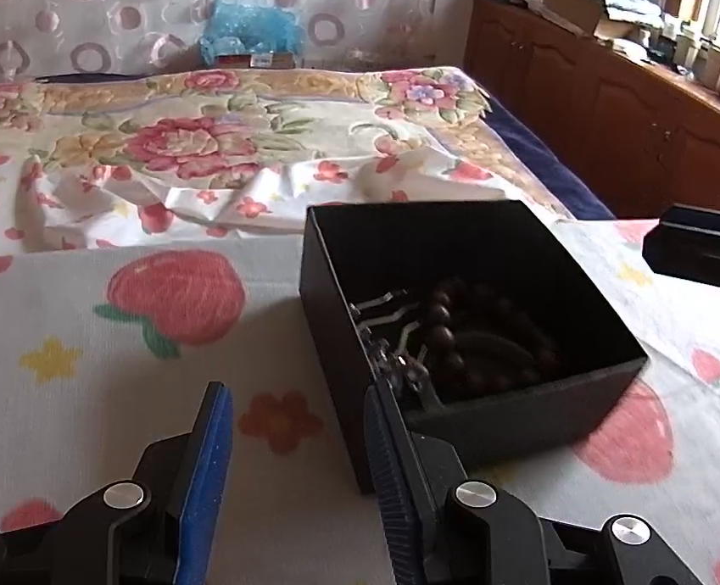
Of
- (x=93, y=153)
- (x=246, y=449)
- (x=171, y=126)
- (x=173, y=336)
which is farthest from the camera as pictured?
(x=171, y=126)

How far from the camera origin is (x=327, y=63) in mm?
1967

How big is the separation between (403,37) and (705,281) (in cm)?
208.4

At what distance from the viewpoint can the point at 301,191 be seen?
88.1 cm

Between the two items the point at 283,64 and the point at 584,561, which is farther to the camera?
the point at 283,64

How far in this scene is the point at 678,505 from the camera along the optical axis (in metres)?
0.210

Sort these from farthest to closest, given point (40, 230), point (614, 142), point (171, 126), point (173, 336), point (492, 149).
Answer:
point (614, 142)
point (492, 149)
point (171, 126)
point (40, 230)
point (173, 336)

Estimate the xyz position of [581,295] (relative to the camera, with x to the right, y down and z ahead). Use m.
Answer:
(0.111, 0.002, 0.244)

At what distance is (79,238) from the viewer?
632 millimetres

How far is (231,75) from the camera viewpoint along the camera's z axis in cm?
123.8

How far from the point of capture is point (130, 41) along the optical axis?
166.2 cm

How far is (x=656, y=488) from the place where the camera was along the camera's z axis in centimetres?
21.8

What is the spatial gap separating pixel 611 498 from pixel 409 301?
147 millimetres

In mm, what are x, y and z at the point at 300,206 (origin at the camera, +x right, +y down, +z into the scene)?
(-96, -141, 843)

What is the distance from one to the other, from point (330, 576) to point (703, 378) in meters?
0.260

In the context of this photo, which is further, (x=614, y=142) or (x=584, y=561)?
(x=614, y=142)

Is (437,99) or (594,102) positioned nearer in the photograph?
(437,99)

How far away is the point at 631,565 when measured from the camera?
0.202 feet

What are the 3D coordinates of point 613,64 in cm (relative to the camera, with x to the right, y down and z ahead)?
(83.5, -71.1, 141.9)

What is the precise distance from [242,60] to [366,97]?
656mm

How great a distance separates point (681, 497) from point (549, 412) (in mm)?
107

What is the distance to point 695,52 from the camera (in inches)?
54.90

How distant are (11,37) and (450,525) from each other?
2.138 metres
